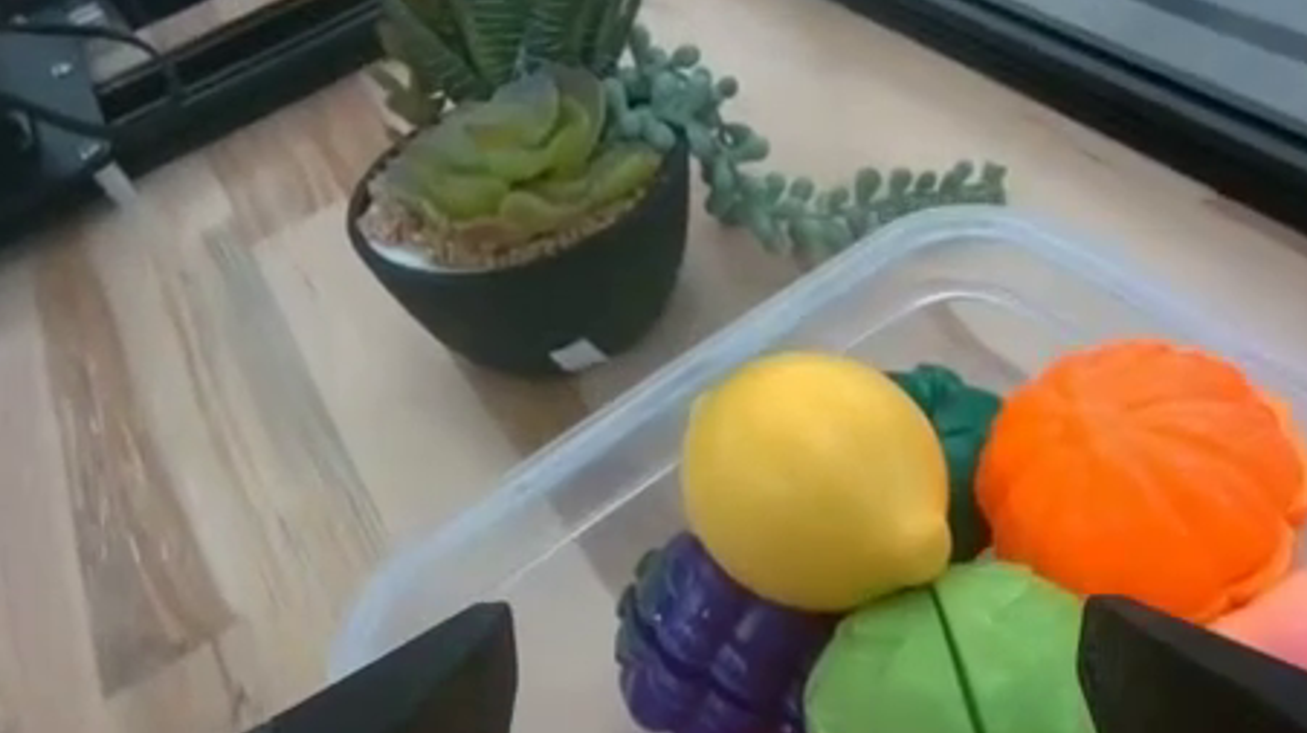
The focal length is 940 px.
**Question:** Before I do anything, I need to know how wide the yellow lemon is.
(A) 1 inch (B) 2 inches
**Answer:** (B)

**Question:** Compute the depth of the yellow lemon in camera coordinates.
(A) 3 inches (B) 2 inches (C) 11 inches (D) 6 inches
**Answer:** (D)

